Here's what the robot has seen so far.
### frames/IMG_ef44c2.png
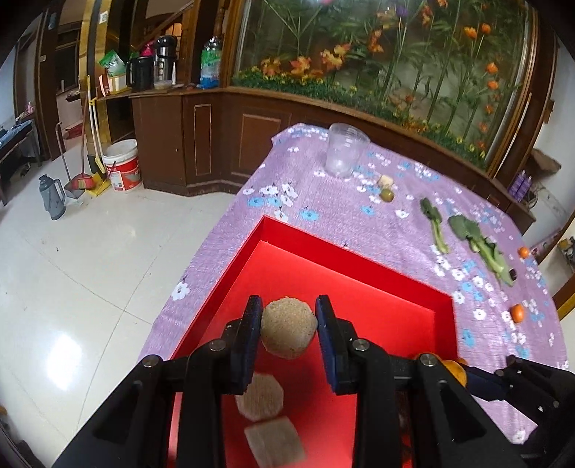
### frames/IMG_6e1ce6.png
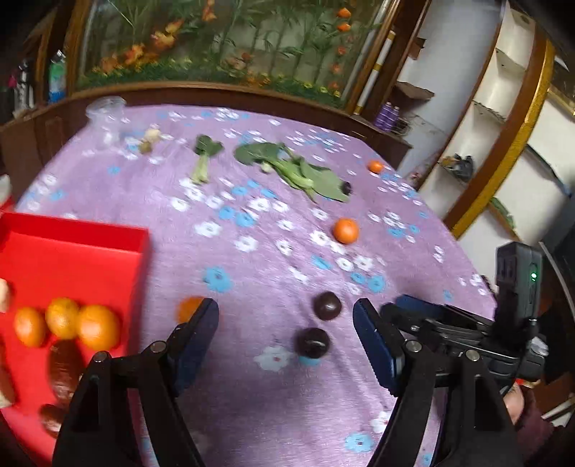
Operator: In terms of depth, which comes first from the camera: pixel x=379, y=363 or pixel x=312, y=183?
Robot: Pixel x=379, y=363
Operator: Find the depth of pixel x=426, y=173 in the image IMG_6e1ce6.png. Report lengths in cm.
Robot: 121.5 centimetres
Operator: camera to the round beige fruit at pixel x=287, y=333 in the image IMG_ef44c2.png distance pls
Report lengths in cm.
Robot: 10.2 centimetres
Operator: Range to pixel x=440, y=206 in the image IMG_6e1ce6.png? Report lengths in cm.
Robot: 123.2 centimetres
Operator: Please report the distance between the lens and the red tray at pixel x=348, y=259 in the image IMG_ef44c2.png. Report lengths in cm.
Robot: 21.7 centimetres
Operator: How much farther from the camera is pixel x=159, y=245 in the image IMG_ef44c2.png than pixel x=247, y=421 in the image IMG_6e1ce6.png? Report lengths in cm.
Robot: 100.6 centimetres
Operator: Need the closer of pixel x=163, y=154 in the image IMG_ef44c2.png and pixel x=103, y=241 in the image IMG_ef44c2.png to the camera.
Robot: Pixel x=103, y=241 in the image IMG_ef44c2.png
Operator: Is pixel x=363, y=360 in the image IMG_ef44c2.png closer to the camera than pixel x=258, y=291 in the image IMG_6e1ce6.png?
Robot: Yep
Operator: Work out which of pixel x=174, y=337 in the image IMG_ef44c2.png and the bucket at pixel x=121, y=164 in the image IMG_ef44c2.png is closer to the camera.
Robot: Pixel x=174, y=337 in the image IMG_ef44c2.png
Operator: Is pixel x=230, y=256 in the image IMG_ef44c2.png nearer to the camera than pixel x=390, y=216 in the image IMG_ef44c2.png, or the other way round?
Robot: Pixel x=230, y=256 in the image IMG_ef44c2.png
